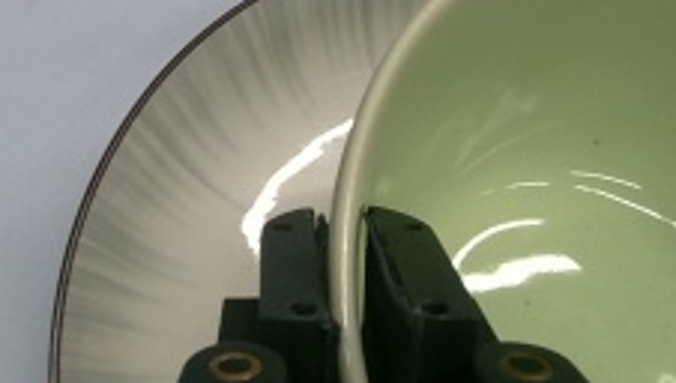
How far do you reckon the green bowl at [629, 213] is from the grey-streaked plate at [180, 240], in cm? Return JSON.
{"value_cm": 9.2}
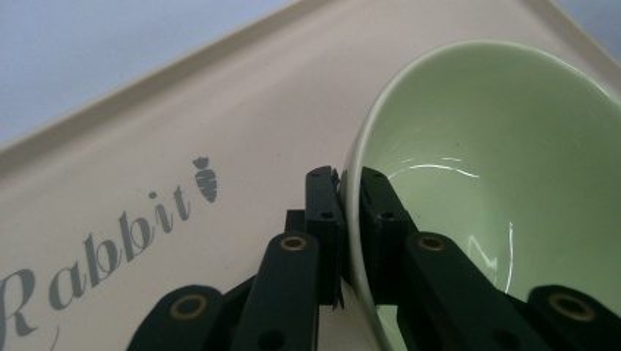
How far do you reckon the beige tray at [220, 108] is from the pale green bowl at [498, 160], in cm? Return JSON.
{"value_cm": 12.1}
